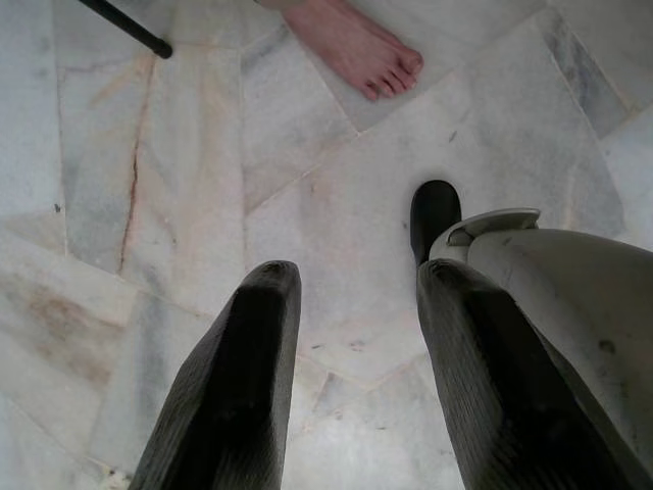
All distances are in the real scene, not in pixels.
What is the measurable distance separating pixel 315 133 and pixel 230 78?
16.9 centimetres

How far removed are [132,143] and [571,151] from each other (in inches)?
27.49

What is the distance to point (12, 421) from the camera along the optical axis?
0.758 meters

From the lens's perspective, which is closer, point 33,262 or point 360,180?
point 360,180

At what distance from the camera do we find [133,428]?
2.368ft

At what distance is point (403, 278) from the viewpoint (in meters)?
0.637

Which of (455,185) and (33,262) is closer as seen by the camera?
(455,185)

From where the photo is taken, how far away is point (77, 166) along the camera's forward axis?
2.340 feet

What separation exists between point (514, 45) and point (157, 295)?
0.689 meters

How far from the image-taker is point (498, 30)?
602 millimetres

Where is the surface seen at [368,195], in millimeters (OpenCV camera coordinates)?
(59, -73, 638)

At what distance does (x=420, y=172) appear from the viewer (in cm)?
62.6

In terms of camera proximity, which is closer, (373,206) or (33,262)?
(373,206)

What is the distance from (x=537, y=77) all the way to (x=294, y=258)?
0.453 meters

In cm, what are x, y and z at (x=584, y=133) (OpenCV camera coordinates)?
(36.8, -15.9, 59.4)

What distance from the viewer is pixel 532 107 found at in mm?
601

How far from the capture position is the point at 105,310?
71.6 centimetres

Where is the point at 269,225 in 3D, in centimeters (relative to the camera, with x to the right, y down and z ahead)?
(-9.8, -2.8, 66.2)

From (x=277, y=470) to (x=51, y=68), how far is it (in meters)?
0.870

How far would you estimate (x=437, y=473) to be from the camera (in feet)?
2.135

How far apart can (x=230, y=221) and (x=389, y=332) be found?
312mm
